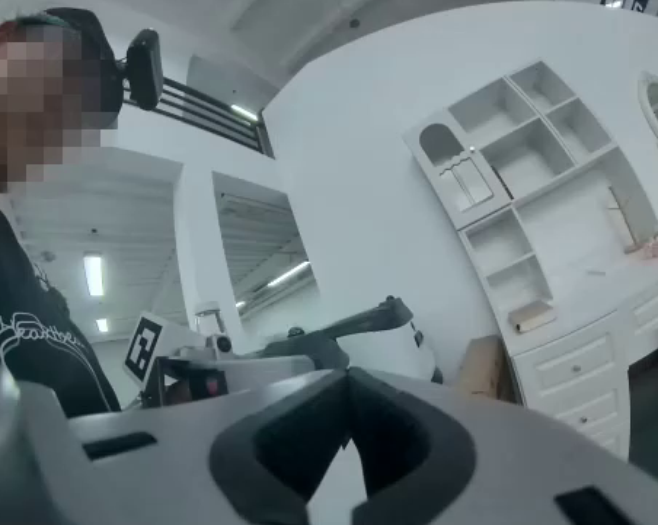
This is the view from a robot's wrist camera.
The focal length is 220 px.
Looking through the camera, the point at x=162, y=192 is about 1625 mm away.
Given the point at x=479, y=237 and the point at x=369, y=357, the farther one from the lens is the point at x=479, y=237.
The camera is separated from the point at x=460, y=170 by 947 mm.
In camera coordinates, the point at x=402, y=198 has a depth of 1382 mm.
